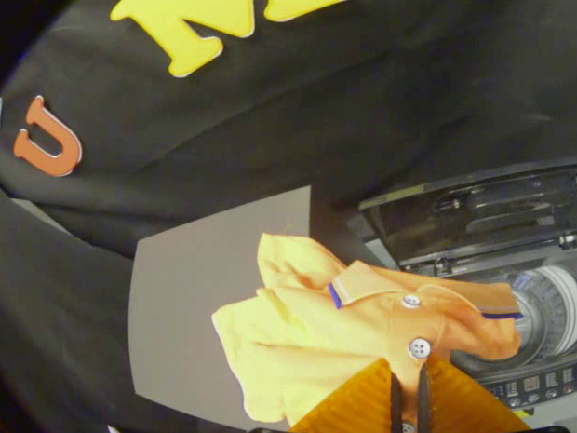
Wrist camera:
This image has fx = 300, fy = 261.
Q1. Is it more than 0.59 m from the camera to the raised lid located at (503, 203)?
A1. No

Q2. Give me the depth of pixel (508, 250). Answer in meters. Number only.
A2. 0.363

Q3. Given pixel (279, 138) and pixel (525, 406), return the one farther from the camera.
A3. pixel (279, 138)

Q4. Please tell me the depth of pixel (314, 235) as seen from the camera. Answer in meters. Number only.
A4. 0.327

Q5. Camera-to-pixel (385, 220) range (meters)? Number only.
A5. 0.331

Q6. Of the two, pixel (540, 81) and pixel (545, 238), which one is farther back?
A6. pixel (540, 81)

